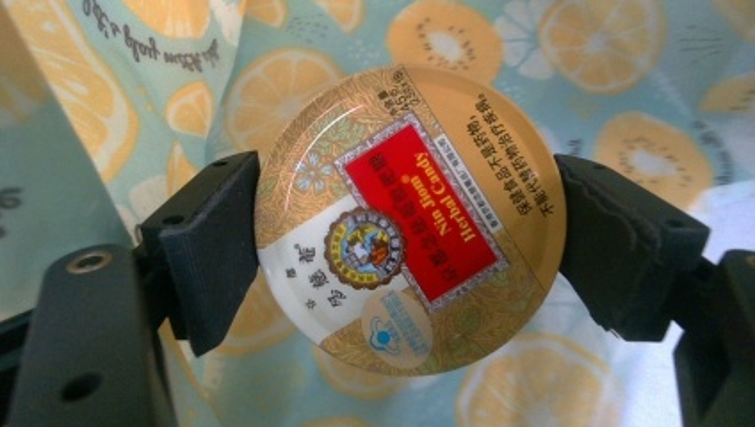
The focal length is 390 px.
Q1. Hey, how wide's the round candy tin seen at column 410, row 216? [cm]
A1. 6.4 cm

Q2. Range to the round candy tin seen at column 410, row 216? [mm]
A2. 79 mm

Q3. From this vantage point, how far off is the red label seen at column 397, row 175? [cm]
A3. 7.9 cm

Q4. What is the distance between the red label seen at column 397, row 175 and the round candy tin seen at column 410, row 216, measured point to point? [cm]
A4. 0.9 cm

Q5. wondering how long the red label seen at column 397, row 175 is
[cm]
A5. 3.3 cm

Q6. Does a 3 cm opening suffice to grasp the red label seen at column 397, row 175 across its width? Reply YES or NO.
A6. YES

